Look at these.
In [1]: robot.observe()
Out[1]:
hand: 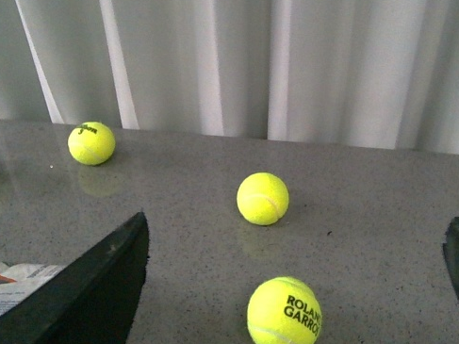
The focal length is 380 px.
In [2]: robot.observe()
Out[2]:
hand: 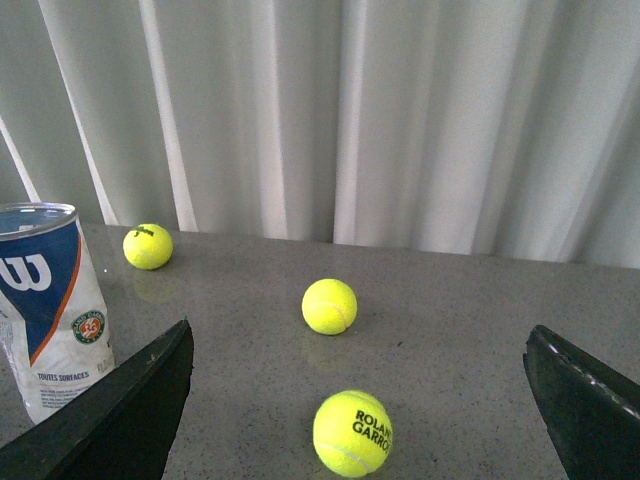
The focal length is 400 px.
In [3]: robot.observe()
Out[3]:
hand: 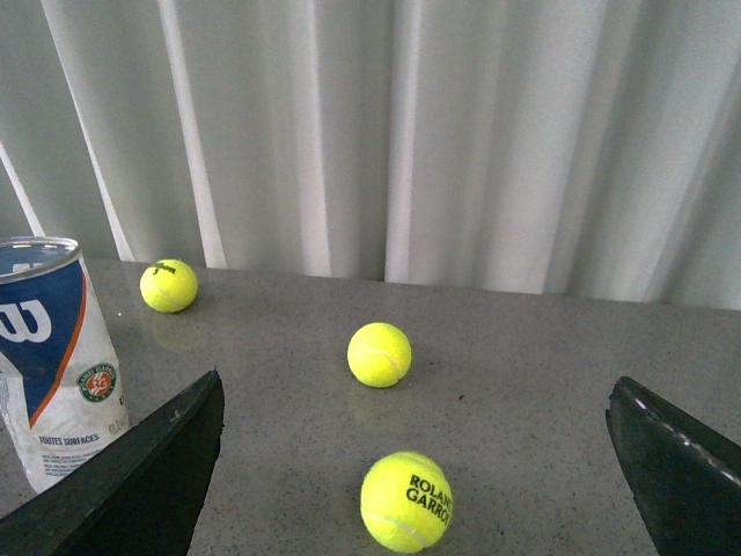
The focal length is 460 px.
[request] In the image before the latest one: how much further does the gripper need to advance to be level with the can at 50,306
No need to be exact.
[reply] 0.15 m
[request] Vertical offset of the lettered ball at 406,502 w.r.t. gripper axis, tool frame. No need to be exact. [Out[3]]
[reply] down: 0.21 m
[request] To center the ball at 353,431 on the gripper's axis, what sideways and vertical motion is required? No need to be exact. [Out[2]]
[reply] right: 0.02 m, down: 0.21 m
